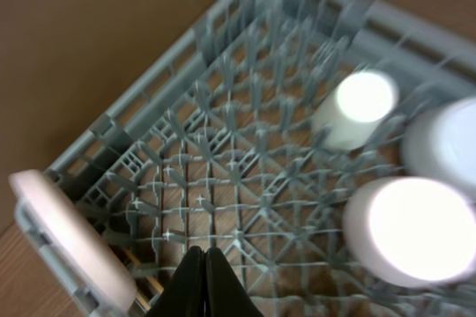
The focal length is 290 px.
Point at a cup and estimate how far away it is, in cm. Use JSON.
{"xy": [356, 109], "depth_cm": 29.7}
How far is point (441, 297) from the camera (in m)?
0.311
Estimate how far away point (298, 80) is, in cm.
43.0
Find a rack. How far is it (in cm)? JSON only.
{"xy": [233, 177], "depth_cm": 39.9}
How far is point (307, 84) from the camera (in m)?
0.426
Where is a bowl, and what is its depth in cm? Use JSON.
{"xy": [418, 230], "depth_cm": 27.0}
